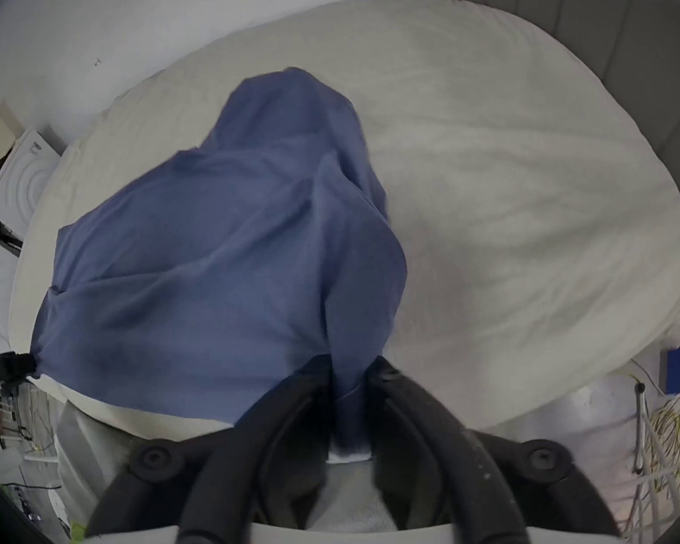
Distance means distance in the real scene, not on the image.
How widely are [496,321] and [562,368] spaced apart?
0.232ft

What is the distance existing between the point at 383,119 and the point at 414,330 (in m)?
0.216

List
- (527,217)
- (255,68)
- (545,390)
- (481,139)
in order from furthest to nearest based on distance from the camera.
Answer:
(255,68)
(481,139)
(527,217)
(545,390)

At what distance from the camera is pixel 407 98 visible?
9.42 inches

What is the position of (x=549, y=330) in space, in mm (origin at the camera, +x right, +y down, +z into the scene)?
(153, 48, 139)

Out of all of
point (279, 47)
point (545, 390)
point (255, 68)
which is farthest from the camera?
point (279, 47)

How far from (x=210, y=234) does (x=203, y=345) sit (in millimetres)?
113

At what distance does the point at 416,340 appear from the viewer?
0.164 metres

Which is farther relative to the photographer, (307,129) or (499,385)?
(307,129)

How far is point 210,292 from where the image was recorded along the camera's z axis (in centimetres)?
22.3

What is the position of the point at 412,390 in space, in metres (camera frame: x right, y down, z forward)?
(0.024, 0.041, 0.078)

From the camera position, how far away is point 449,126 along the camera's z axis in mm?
214

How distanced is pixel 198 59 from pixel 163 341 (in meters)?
0.848

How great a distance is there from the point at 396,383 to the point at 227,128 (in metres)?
0.331

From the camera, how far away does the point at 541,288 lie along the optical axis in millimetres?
150

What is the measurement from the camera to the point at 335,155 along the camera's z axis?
210 millimetres

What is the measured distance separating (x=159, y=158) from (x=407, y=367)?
439mm

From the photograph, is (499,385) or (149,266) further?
(149,266)

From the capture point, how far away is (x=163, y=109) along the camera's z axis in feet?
1.287

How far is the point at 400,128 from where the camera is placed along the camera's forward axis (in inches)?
8.86

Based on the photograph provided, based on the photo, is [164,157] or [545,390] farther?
[164,157]

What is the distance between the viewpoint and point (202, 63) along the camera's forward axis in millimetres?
486

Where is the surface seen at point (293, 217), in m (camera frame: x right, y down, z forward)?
(-0.041, -0.047, 0.212)
